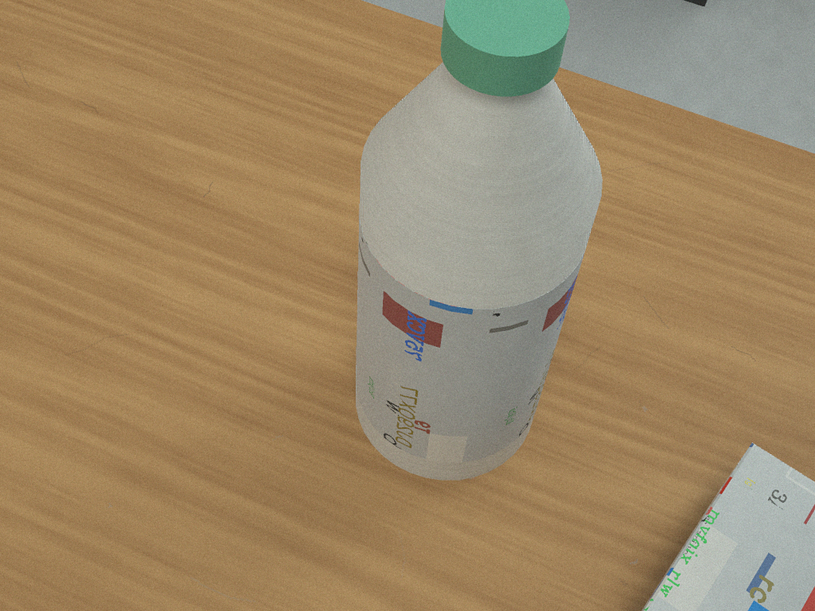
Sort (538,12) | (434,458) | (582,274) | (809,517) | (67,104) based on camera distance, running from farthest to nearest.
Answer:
(67,104)
(582,274)
(434,458)
(809,517)
(538,12)

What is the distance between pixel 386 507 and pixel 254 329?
0.091 m

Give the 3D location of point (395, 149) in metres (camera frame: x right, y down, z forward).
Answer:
(-0.003, -0.041, 0.294)

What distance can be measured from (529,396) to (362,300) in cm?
6.9

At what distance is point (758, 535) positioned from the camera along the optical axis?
0.357 m

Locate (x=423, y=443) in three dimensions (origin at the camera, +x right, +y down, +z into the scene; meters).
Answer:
(0.006, 0.048, 0.381)

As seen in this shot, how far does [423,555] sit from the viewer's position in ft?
1.269

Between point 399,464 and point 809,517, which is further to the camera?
point 399,464

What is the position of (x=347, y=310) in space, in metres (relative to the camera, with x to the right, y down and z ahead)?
(-0.024, 0.002, 0.442)

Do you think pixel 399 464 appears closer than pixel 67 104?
Yes

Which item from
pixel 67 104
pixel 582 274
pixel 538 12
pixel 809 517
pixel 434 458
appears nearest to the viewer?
pixel 538 12

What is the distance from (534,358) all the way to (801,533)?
0.347ft

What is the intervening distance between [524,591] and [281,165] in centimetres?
21.2

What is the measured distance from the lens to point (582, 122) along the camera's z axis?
0.505 meters

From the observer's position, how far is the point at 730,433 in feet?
1.376

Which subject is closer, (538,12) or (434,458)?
(538,12)

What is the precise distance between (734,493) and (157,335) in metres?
0.222

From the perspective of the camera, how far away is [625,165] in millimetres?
492

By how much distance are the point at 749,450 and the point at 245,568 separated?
0.177m

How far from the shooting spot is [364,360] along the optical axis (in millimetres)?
373

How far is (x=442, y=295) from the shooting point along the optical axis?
306mm

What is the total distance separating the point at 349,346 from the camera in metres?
0.433

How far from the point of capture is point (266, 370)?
42.5 centimetres
